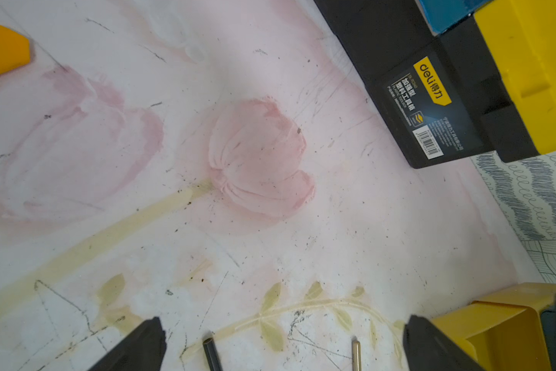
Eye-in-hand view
Lining my fingers up with the yellow tag takes a sideways move of 15.3 centimetres right.
To be level with the white barcode sticker, the gripper must still advance 25.0 centimetres.
Depth aside, aligning with the black pencil @ (209, 346) needs a move of 5.2 centimetres left and 8.5 centimetres down.
